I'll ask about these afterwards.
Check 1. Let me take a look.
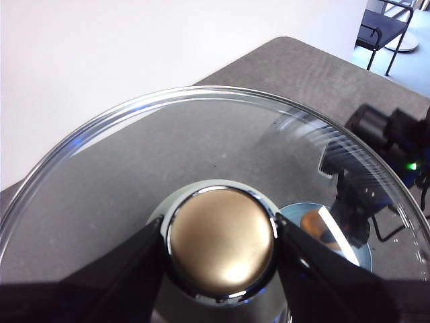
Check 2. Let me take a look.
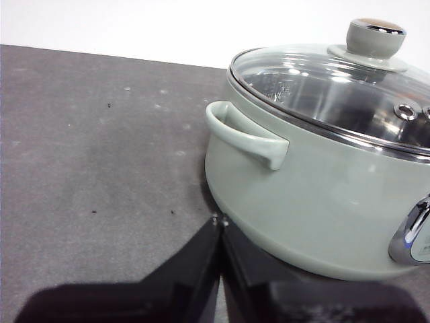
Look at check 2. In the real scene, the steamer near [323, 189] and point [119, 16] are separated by 64.1 cm, point to point.
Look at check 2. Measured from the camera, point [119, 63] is 66.8 cm away.
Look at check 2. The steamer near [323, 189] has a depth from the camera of 21.0 cm.
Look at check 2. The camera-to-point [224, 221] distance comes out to 12.1 cm.
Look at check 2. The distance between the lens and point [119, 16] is 67.1 cm.
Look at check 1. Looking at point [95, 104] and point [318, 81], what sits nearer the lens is point [95, 104].
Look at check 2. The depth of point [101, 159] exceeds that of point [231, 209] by 9.0 cm.
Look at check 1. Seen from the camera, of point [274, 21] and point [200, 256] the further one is point [274, 21].
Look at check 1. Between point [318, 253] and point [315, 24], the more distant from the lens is point [315, 24].
